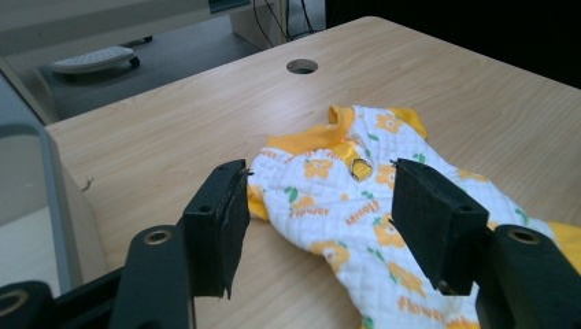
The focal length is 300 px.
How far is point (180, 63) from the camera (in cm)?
165.6
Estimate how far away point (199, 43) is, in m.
1.841
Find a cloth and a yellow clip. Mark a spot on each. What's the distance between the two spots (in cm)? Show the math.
Cloth: at (328, 210), depth ≈ 24.1 cm
Yellow clip: at (358, 165), depth ≈ 28.6 cm
Offset across the image ≈ 5.0 cm
Depth offset = 28.6 - 24.1 = 4.5 cm
Distance = sqrt(offset across the image^2 + depth offset^2) = sqrt(5.0^2 + 4.5^2) = 6.7 cm
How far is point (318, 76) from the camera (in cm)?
44.1
